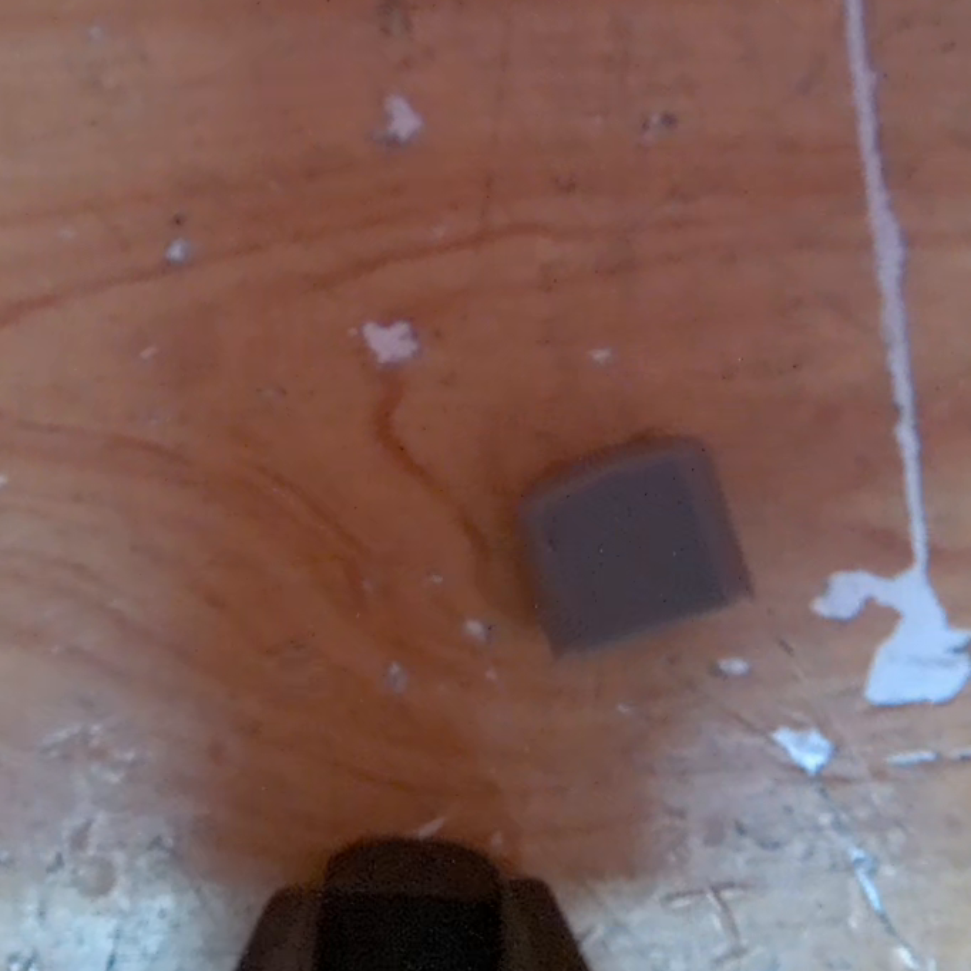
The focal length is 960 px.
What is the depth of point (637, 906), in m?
0.099
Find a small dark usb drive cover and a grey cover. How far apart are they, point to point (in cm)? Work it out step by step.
Small dark usb drive cover: pixel (405, 956), depth ≈ 9.2 cm
Grey cover: pixel (638, 543), depth ≈ 8.5 cm
Difference in the image plane ≈ 4.4 cm
Depth difference = 9.2 - 8.5 = 0.7 cm
Total distance = √(difference in the image plane² + depth difference²) = √(4.4² + 0.7²) = 4.5 cm
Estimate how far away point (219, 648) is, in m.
0.094
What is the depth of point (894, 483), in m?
0.092
